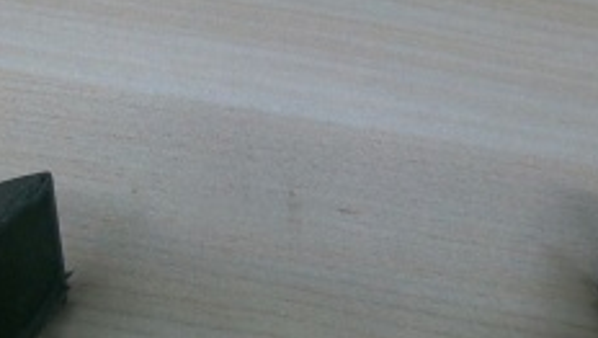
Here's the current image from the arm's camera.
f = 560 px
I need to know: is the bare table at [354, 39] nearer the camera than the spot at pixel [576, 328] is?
no

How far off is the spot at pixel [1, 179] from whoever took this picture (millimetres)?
123 millimetres

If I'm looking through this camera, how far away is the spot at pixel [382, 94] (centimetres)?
13.4 centimetres

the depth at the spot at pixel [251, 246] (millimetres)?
119 millimetres

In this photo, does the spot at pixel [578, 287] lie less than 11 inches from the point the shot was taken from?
yes

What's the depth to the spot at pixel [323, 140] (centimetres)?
12.9 centimetres

